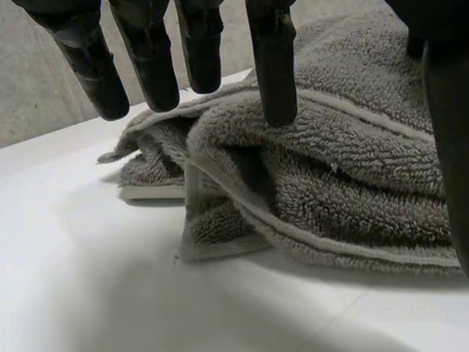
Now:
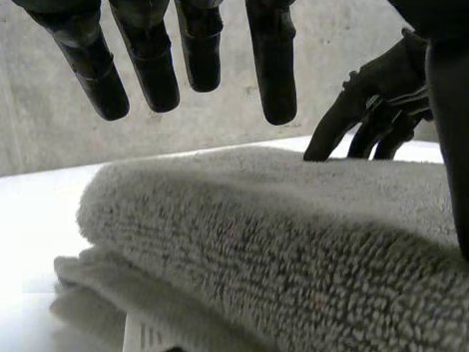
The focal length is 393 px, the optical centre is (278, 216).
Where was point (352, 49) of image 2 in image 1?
out of view
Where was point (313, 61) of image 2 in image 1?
out of view
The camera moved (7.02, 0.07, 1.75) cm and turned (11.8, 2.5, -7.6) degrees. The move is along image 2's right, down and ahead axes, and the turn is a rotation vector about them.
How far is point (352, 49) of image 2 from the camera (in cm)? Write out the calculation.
Same point in image 1: out of view, so can't triangulate
Depth by eye ≈ 93.3 cm
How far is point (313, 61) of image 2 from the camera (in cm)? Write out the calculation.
Same point in image 1: out of view, so can't triangulate
Depth by eye ≈ 87.3 cm
